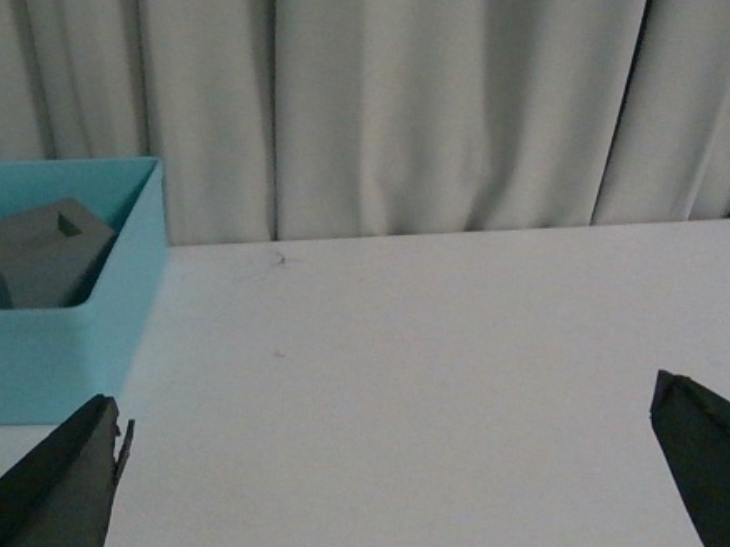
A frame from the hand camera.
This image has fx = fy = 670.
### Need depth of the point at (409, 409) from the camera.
Roughly 469 mm from the viewpoint.

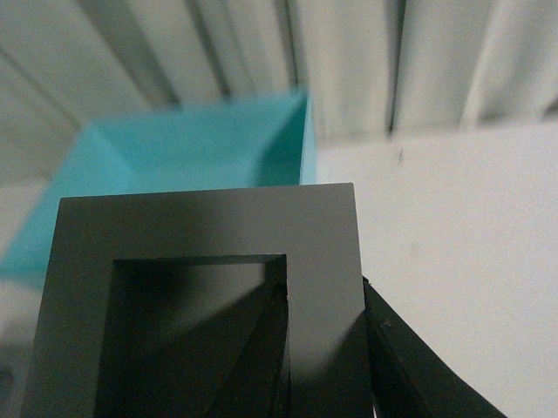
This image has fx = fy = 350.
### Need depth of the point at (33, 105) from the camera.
Roughly 456 mm from the viewpoint.

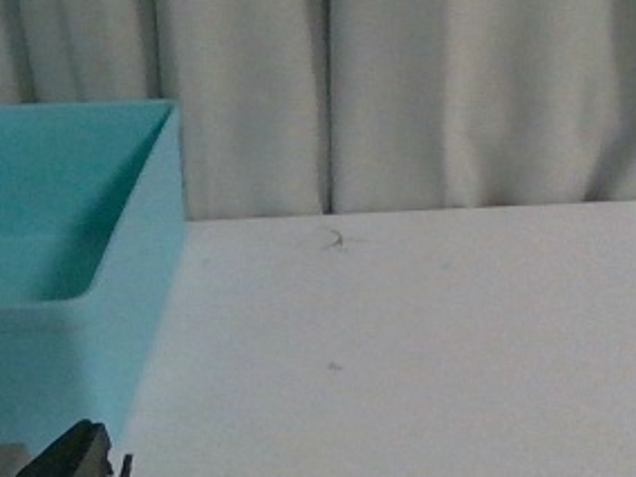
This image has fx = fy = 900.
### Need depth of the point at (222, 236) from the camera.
Roughly 643 mm from the viewpoint.

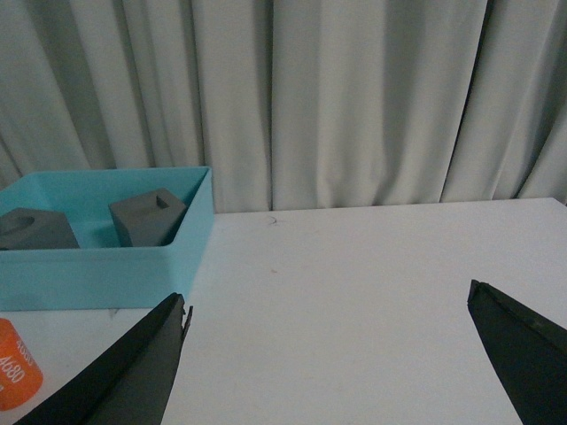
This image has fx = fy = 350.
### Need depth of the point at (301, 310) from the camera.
Roughly 449 mm from the viewpoint.

